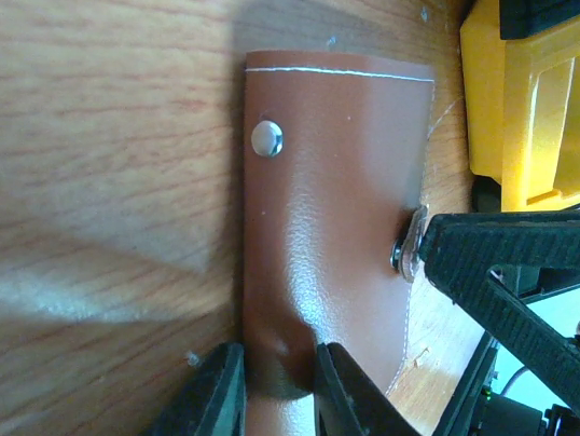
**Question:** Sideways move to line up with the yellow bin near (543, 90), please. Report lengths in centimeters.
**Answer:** right: 10.1 cm

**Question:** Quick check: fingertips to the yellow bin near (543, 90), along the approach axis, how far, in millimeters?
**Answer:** 93 mm

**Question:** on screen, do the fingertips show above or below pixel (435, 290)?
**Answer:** below

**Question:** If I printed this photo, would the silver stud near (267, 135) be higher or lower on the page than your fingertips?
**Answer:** higher

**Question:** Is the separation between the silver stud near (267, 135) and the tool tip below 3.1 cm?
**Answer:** no

